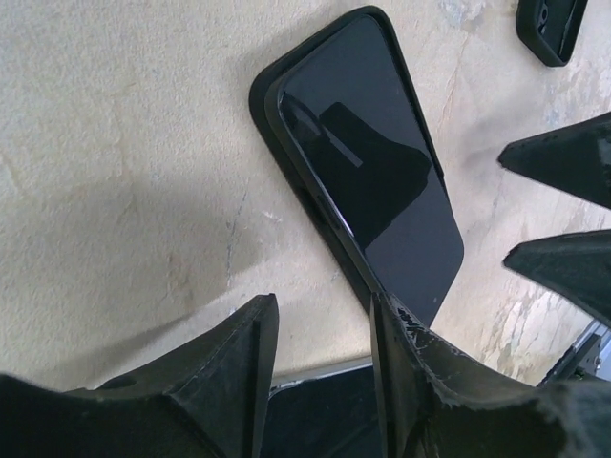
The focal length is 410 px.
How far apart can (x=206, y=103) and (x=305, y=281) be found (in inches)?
3.35

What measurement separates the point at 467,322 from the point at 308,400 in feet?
0.497

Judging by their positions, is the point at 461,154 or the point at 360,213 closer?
the point at 360,213

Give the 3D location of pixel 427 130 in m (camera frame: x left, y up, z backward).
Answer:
(-0.060, 0.049, -0.197)

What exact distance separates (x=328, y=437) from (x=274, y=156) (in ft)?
0.464

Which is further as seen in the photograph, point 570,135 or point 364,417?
point 364,417

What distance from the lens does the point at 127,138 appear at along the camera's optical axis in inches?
5.08

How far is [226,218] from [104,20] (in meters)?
0.070

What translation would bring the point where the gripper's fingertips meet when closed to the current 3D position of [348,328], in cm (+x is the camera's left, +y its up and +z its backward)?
(-1.5, -2.5, -6.0)

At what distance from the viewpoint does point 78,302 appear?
5.12 inches

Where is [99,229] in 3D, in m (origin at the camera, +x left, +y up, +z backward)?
(0.061, 0.000, -0.129)

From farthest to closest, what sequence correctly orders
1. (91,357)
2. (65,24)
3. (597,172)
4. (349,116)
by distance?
(597,172) → (349,116) → (91,357) → (65,24)

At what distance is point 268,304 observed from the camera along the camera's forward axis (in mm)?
133

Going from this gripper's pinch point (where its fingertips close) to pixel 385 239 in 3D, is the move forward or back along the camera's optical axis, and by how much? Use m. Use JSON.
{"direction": "forward", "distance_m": 0.047}

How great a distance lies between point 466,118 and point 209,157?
0.529 ft

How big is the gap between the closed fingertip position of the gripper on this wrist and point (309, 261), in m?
0.037

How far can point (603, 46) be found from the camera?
0.348m

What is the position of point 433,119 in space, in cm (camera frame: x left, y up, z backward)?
(-7.0, 5.9, -21.6)

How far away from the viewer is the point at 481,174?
0.259m

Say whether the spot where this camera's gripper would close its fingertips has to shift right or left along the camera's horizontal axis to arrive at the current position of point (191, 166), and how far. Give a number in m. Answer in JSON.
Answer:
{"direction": "left", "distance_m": 0.045}

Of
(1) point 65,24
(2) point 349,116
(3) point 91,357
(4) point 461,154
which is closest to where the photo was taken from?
(1) point 65,24

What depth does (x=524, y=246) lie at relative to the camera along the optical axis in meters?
0.151

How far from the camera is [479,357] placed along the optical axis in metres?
0.313

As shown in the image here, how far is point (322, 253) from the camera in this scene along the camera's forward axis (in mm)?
187

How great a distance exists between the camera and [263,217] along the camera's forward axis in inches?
6.45

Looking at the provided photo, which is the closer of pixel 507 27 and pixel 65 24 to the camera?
pixel 65 24

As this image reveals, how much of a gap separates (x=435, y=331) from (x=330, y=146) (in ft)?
0.521
